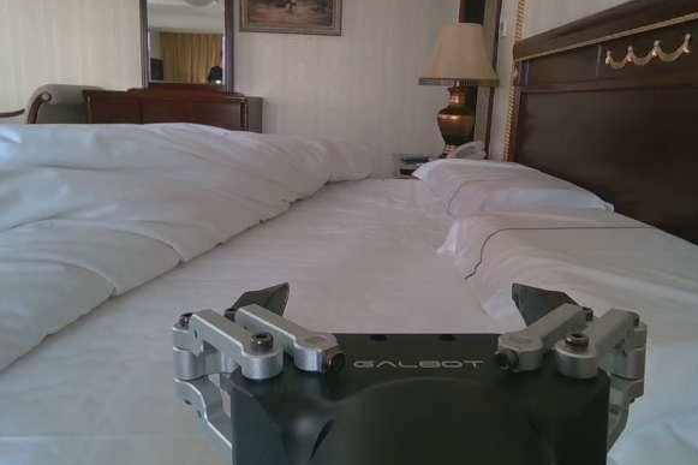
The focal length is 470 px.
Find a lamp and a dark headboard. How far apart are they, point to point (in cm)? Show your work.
Lamp: pixel (460, 66), depth ≈ 243.6 cm
Dark headboard: pixel (666, 138), depth ≈ 106.8 cm
Difference in the image plane ≈ 55.9 cm
Depth difference = 243.6 − 106.8 = 136.8 cm
Total distance = √(difference in the image plane² + depth difference²) = √(55.9² + 136.8²) = 147.8 cm
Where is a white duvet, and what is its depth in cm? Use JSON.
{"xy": [108, 206], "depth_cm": 74.0}
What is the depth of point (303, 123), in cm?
385.0
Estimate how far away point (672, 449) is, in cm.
42.5
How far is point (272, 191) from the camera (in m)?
1.213
